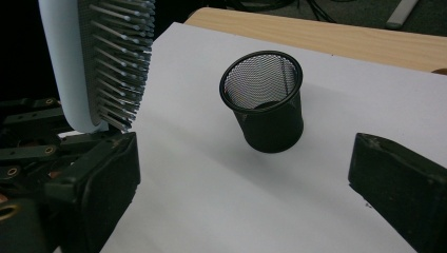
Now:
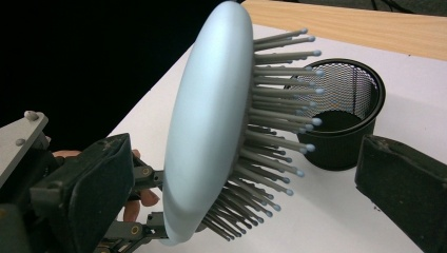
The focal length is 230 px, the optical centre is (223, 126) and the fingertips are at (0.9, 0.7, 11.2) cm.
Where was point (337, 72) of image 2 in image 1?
[269, 62]
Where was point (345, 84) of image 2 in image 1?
[277, 76]
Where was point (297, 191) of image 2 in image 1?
[234, 170]
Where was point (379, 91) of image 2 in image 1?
[298, 75]
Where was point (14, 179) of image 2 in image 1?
out of view
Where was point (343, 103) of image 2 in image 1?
[279, 94]
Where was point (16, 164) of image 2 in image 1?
out of view
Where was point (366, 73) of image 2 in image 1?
[289, 61]
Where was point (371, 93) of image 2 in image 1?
[294, 78]
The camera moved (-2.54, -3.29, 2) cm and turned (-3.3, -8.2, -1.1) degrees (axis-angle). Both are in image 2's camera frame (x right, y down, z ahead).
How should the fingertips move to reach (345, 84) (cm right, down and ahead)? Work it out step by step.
Same point in image 1: (277, 76)
Lens distortion: small
Corrected for the turn = (277, 76) rotated by (3.3, 8.2, 1.1) degrees = (315, 61)
Shift in x = 315 - 345 = -30 px
Pixels from centre = 315 - 223 = 92 px
Depth = (focal length * move right - pixels from centre * move ahead) / shift = (230 * (-2.54) - 92 * 2) / (-30) = (-584.2 - 184) / (-30) = -768.2 / (-30) = 25.6 cm
Right of the camera = (x - centre x) * depth / focal length = (345 - 223) * 25.6 / 230 = 13.6 cm
Down from the camera = (y - centre y) * depth / focal length = (84 - 126) * 25.6 / 230 = -4.7 cm
Offset = (right, down, depth) - fingertips = (13.6, -4.7, 25.6) - (0.9, 0.7, 11.2) = (12.7, -5.4, 14.4) cm
If I closed now, would that point be between the fingertips? no
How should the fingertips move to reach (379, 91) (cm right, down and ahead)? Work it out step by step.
Same point in image 1: (298, 75)
Lens distortion: small
Corrected for the turn = (298, 75) rotated by (3.3, 8.2, 1.1) degrees = (339, 59)
Shift in x = 339 - 379 = -40 px
Pixels from centre = 339 - 223 = 116 px
Depth = (focal length * move right - pixels from centre * move ahead) / shift = (230 * (-2.54) - 116 * 2) / (-40) = (-584.2 - 232) / (-40) = -816.2 / (-40) = 20.4 cm
Right of the camera ≈ 14.0 cm
Down from the camera ≈ -3.1 cm
Offset = (right, down, depth) - fingertips = (14.0, -3.1, 20.4) - (0.9, 0.7, 11.2) = (13.1, -3.8, 9.2) cm
If I closed now, would that point be between the fingertips? no
